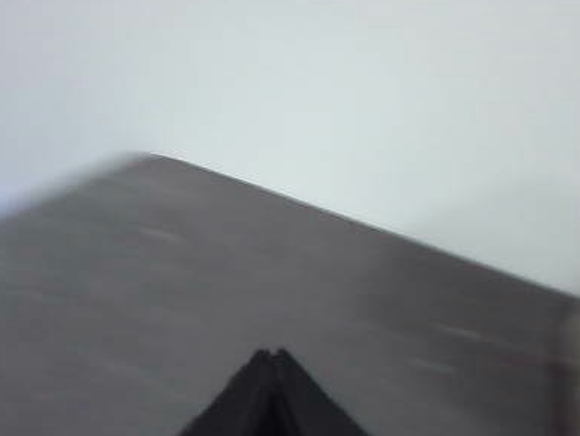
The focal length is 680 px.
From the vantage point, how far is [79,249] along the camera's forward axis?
60.9 cm

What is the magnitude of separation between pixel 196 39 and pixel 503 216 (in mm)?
410

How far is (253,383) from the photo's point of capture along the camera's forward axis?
112 millimetres

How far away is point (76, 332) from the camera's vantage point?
1.619 feet

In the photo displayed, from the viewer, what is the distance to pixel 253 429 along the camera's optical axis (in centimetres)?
9.9

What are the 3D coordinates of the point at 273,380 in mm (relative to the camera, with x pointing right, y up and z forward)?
(-3, -27, 114)

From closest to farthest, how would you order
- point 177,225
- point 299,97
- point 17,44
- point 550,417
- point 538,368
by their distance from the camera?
point 550,417 < point 538,368 < point 177,225 < point 299,97 < point 17,44

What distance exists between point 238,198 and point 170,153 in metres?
0.116

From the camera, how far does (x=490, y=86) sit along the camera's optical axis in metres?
0.740

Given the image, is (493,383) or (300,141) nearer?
(493,383)

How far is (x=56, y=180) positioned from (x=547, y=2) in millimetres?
641

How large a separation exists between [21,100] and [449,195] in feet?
1.847

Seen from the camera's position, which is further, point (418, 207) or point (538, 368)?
point (418, 207)

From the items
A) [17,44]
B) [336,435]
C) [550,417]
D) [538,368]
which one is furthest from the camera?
[17,44]

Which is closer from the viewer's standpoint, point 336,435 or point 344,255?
point 336,435

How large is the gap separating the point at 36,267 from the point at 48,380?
15.2 cm

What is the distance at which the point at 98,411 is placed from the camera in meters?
0.423

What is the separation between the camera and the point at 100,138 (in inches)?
35.01

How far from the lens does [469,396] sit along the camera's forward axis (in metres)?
0.552

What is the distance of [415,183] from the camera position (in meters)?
0.795

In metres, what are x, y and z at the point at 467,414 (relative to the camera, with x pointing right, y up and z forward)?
(0.136, -0.151, 0.527)

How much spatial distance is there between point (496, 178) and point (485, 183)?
12 millimetres

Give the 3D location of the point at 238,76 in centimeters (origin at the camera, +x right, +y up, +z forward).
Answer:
(-6.1, 16.8, 81.3)
